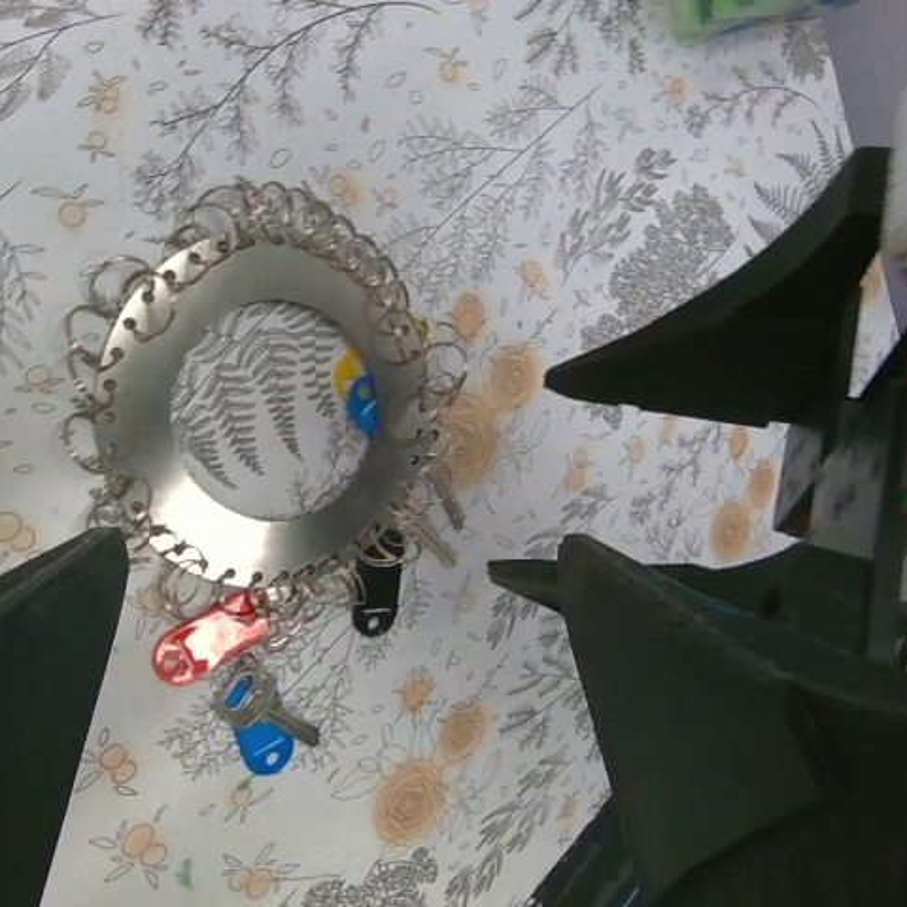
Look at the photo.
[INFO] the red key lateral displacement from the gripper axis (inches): 1.9 to the left
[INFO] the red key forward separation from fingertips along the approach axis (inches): 1.9
